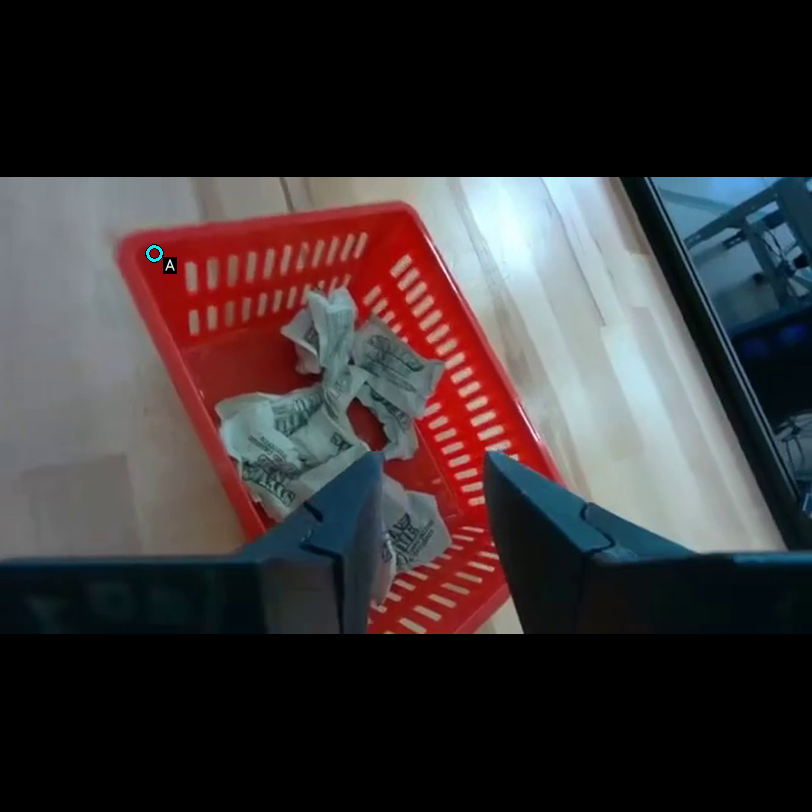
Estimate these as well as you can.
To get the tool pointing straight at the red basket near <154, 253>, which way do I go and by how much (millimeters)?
85 to the left, then 55 up
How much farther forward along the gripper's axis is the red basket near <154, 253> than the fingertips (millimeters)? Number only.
34
